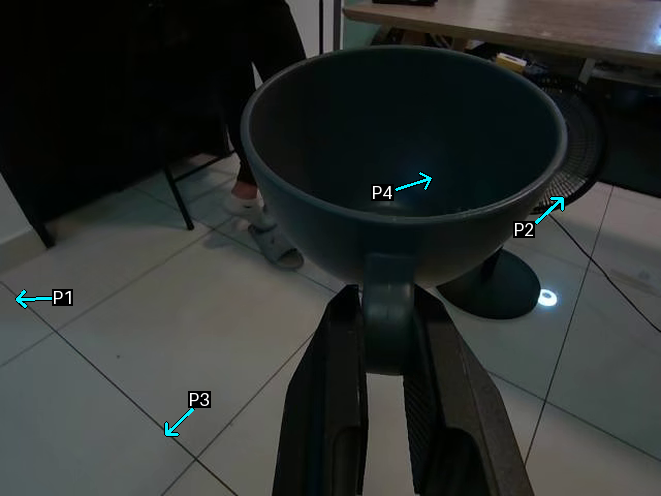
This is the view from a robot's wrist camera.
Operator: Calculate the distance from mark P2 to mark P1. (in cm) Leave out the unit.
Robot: 139.7
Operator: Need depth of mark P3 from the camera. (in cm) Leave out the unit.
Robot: 85.0
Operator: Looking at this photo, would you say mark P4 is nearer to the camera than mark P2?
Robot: Yes.
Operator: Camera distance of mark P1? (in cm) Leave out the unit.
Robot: 113.4
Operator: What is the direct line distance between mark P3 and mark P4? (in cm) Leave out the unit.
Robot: 88.4
